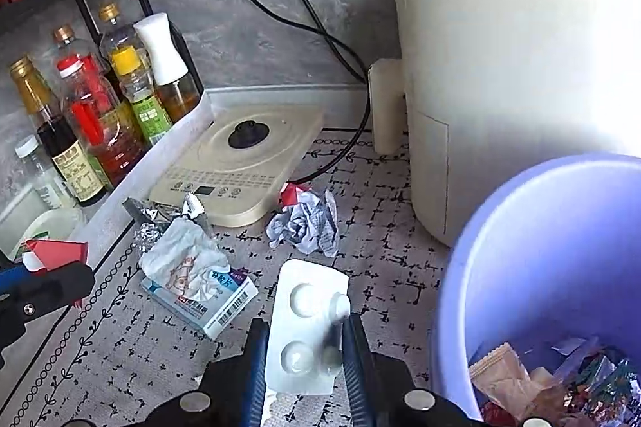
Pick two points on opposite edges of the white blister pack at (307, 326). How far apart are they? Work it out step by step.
Real size ≈ 4.5 cm
Edge pixels: (297, 394), (318, 264)
Apparent size = √((318 − 297)² + (394 − 264)²) = 132 px
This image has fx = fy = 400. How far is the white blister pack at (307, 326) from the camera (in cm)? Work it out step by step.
Distance = focal length × real size ÷ apparent size = 400 × 4.5 ÷ 132 = 13.6 cm
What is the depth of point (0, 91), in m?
0.457
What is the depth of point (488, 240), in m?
0.150
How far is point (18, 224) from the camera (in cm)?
51.5
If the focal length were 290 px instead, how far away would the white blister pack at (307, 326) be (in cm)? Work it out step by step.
Distance = focal length × real size ÷ apparent size = 290 × 4.5 ÷ 132 = 9.9 cm
